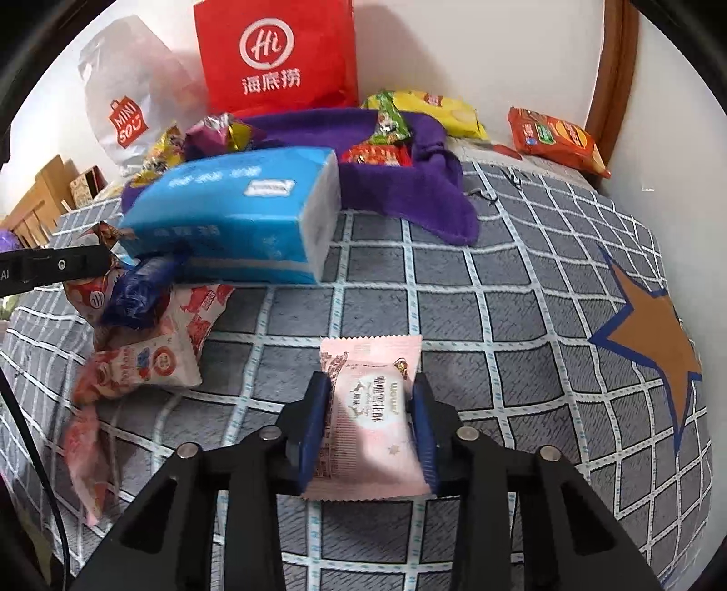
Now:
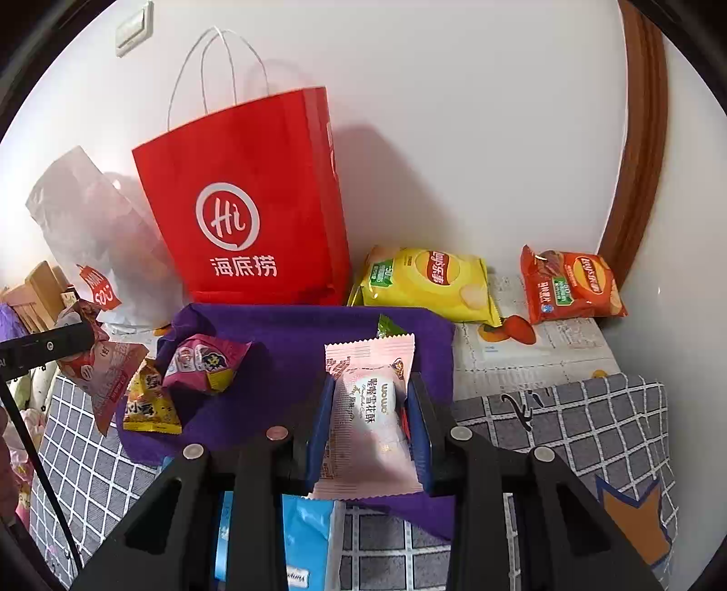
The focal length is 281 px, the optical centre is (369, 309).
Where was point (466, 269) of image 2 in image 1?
[457, 103]
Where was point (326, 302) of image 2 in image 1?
[336, 105]
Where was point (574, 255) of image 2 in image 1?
[557, 119]
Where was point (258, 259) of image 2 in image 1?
[285, 73]
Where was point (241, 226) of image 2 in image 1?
[277, 48]
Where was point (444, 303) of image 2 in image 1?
[437, 115]
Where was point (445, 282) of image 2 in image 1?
[439, 105]
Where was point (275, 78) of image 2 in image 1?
out of view
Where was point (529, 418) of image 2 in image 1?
[518, 184]
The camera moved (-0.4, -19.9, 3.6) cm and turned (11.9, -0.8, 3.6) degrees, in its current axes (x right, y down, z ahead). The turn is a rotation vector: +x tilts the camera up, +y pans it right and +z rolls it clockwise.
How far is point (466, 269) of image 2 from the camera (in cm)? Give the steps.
Same point in image 1: (457, 103)
Lens distortion: too large to triangulate
Depth ≈ 35.7 cm
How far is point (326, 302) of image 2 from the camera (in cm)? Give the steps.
Same point in image 1: (336, 105)
Lens distortion: too large to triangulate
Depth ≈ 33.2 cm
